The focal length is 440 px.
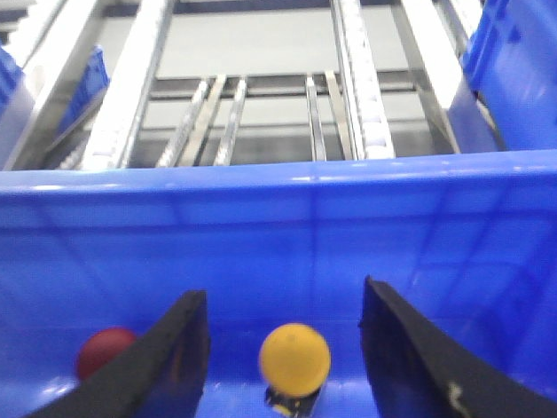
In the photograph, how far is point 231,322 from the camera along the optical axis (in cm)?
32.8

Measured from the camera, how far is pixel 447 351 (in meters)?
0.080

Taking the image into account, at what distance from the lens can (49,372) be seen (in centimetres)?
31.7

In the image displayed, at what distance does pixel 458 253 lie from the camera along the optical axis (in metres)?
0.258

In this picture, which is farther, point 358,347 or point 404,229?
point 358,347

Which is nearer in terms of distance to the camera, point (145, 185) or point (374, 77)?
point (145, 185)

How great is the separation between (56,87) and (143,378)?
1.776ft

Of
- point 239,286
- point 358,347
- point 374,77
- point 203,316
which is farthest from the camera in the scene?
point 374,77

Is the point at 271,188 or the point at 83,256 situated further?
the point at 83,256

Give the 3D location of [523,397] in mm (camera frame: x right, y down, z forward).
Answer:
(36, 28, 66)

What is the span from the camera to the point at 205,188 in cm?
21.0

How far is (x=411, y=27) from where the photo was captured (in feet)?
1.909

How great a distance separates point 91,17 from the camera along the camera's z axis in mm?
628

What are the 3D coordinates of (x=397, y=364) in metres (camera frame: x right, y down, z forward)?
(0.024, 0.031, 0.089)

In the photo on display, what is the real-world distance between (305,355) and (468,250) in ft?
0.367

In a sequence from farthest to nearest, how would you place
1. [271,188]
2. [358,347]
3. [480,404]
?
[358,347]
[271,188]
[480,404]

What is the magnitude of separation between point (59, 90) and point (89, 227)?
0.373 meters

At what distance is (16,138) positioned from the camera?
46.3 centimetres

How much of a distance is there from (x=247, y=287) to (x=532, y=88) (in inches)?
11.61

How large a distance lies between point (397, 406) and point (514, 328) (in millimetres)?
237

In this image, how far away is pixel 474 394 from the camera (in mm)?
67

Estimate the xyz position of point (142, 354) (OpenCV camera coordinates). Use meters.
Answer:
(-0.025, 0.027, 0.082)

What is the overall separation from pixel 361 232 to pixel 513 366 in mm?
151
